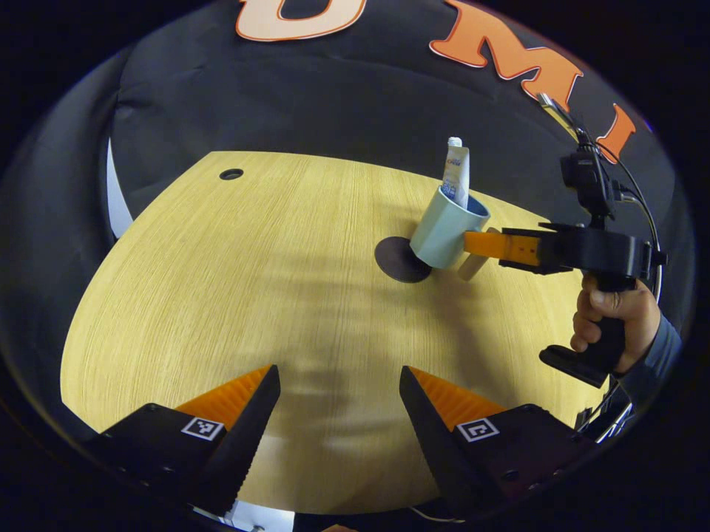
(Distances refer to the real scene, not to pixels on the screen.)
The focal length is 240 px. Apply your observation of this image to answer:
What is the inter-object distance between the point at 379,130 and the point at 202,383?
570 mm

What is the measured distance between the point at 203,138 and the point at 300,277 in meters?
0.47

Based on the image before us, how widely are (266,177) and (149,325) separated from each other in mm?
351

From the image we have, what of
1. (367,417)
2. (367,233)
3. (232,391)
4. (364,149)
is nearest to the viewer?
(232,391)

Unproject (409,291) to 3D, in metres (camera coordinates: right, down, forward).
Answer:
(0.069, 0.036, 0.291)

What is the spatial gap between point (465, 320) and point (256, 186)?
1.363 ft

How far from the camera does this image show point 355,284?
28.3cm

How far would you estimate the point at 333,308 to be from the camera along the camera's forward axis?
0.841ft

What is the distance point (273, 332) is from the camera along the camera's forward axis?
22.4 cm

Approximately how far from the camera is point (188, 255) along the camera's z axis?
0.861 feet

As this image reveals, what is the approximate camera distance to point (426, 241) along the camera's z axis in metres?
0.29

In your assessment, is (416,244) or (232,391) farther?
(416,244)

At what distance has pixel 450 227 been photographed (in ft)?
0.85

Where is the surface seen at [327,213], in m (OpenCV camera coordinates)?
(-0.043, -0.094, 0.361)

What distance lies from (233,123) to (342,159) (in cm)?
27.3

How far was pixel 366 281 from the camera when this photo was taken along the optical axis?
0.29 metres

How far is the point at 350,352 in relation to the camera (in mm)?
226

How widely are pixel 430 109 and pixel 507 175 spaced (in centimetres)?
28.1

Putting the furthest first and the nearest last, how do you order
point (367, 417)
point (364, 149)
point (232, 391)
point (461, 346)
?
point (364, 149)
point (461, 346)
point (367, 417)
point (232, 391)

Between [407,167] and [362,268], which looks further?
[407,167]

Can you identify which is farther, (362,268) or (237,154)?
(237,154)

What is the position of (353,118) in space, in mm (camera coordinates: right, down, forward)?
(4, -351, 406)

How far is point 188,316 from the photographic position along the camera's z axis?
0.21 metres
